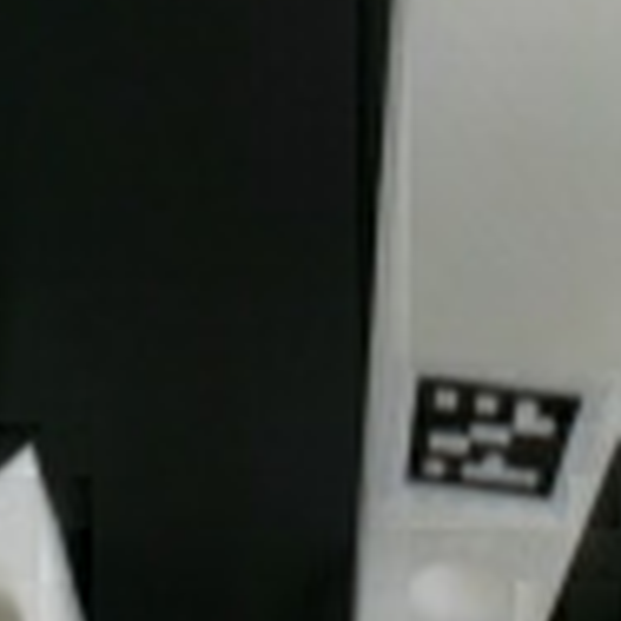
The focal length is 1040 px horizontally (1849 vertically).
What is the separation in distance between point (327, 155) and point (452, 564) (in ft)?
0.394

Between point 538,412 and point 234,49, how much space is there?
0.162 metres

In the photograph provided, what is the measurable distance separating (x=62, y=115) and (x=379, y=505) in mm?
146

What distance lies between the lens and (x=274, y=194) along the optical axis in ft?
0.854

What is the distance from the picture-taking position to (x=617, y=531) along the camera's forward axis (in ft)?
0.782

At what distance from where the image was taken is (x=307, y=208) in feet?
0.851

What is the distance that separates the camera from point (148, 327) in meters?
0.251

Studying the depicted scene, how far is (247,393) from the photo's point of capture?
0.811 ft

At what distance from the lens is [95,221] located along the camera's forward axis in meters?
0.258

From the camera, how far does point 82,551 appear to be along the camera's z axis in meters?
0.238

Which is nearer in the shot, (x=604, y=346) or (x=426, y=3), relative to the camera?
(x=426, y=3)

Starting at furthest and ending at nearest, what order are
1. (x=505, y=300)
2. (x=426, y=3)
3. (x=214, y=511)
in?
1. (x=214, y=511)
2. (x=505, y=300)
3. (x=426, y=3)

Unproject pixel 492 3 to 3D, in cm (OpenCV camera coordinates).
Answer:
(1.4, -1.4, 8.3)

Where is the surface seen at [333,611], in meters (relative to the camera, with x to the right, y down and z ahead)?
(0.005, 0.038, 0.234)

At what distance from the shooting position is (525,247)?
0.102 meters

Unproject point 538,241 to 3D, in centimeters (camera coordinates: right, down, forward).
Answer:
(2.2, -0.4, 10.1)

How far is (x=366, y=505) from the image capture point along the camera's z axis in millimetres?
146

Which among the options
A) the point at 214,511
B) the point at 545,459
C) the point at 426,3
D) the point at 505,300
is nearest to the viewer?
the point at 426,3

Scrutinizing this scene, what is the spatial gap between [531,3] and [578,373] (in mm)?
40

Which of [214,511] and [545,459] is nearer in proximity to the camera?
[545,459]

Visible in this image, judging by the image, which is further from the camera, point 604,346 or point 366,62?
point 366,62

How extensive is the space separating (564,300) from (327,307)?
5.81 inches
